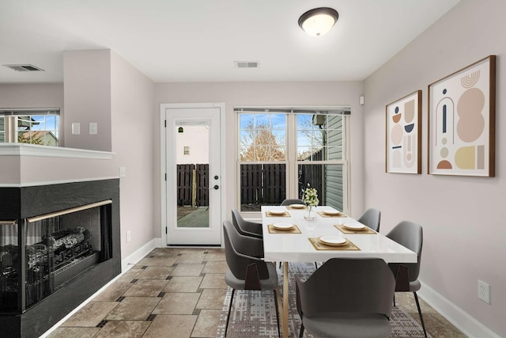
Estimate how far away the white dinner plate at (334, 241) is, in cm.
189.2
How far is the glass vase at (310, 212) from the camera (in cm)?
279.1
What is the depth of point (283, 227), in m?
2.33
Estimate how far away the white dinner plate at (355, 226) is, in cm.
233.6
